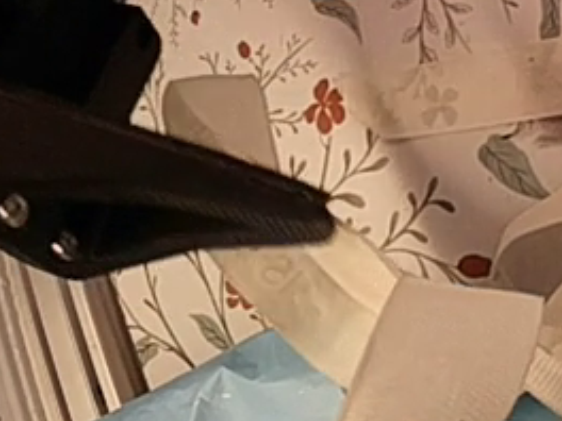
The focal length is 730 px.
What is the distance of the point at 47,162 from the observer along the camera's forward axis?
12.2 cm

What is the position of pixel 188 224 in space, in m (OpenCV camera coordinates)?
(-0.019, 0.003, 0.147)

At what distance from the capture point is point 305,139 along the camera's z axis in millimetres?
267

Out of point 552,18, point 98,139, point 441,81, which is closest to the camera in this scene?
point 98,139

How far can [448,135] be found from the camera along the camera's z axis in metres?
0.231

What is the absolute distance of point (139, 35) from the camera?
182 millimetres

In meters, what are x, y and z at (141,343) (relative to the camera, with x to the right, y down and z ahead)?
(-0.061, 0.058, 0.310)

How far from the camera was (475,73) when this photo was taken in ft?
0.745

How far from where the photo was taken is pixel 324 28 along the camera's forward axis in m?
0.268

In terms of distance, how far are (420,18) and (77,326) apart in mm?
214

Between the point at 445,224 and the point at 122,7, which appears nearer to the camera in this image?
the point at 122,7

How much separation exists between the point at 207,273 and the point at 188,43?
0.102 metres

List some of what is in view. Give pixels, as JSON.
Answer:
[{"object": "ribbon", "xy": [416, 364]}]

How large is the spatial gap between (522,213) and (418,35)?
0.240 feet

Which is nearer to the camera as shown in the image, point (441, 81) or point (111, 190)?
point (111, 190)

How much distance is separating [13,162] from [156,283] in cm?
19.0

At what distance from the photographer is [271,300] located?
0.150 meters

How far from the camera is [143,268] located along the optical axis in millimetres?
313
